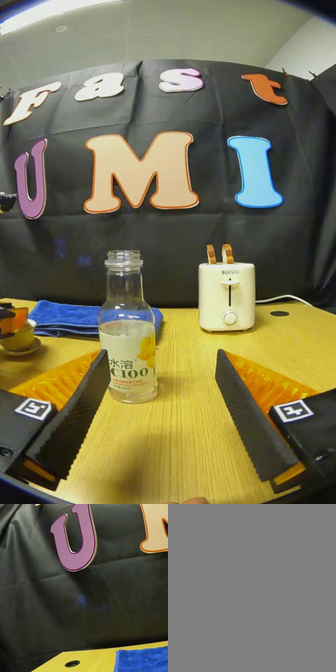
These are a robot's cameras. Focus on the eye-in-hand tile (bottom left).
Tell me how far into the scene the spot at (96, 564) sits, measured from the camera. 52.6 cm
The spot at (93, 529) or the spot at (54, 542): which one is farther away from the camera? the spot at (54, 542)
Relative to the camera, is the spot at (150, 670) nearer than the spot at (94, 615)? yep
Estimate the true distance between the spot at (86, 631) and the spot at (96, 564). 27.7 cm
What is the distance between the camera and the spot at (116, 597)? 49.6 cm
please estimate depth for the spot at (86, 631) 55.3 cm
